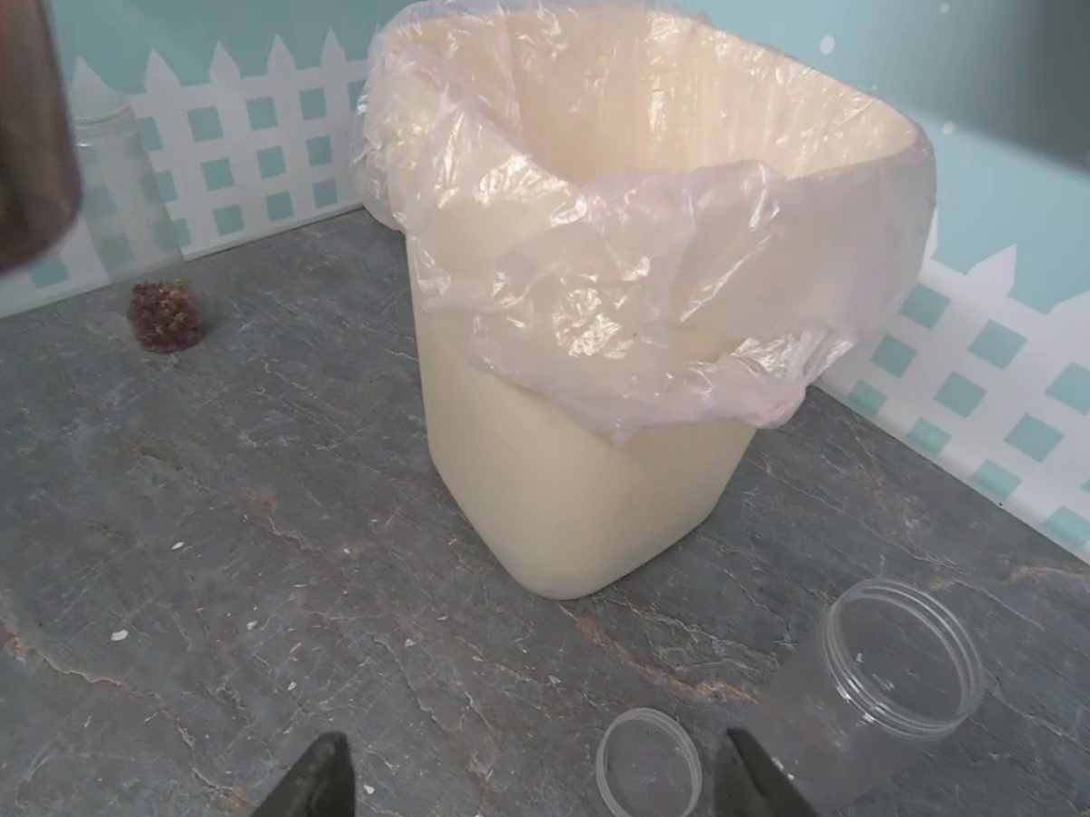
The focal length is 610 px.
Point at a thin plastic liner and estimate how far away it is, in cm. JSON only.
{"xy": [657, 206], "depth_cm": 18.8}
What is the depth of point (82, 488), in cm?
42.1
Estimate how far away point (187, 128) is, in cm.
62.3
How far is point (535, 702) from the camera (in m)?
0.356
